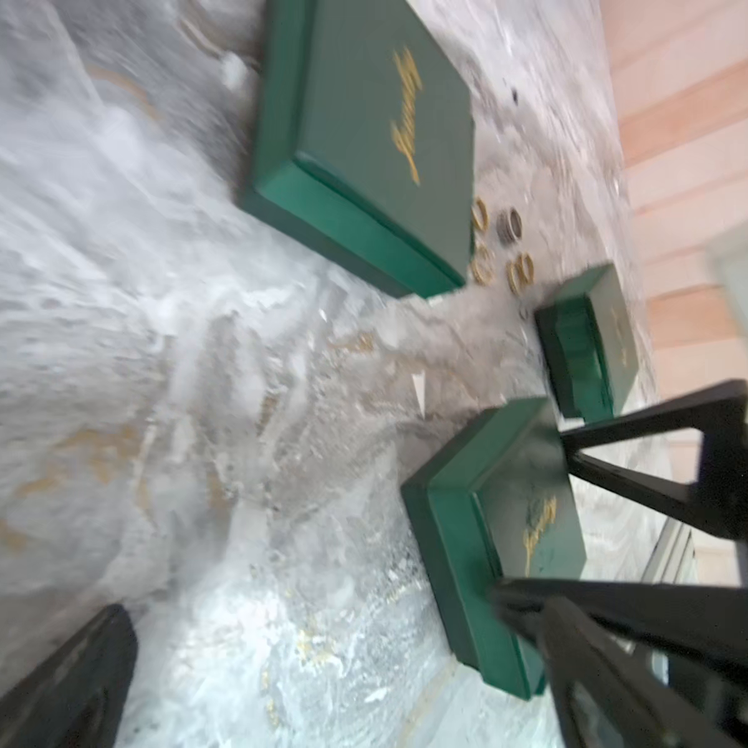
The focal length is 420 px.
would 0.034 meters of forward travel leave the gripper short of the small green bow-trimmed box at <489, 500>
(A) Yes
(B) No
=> A
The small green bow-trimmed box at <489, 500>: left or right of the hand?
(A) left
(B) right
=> B
